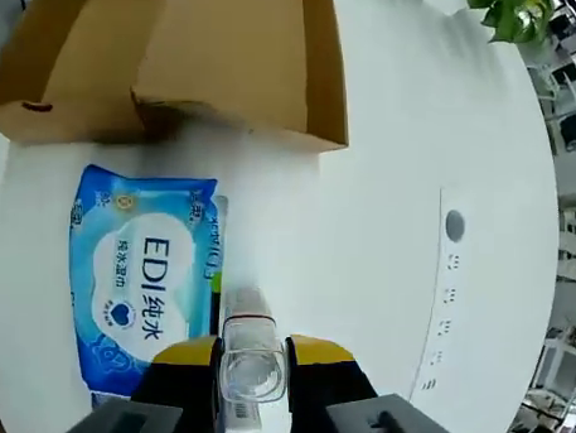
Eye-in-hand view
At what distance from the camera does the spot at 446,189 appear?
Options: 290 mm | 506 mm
290 mm
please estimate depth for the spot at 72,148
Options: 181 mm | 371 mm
181 mm
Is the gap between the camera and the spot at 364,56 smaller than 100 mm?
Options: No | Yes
No
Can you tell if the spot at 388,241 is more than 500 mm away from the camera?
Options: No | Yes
No
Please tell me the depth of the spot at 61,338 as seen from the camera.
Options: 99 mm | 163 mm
163 mm
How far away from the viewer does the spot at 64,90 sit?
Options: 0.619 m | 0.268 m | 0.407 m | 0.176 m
0.176 m
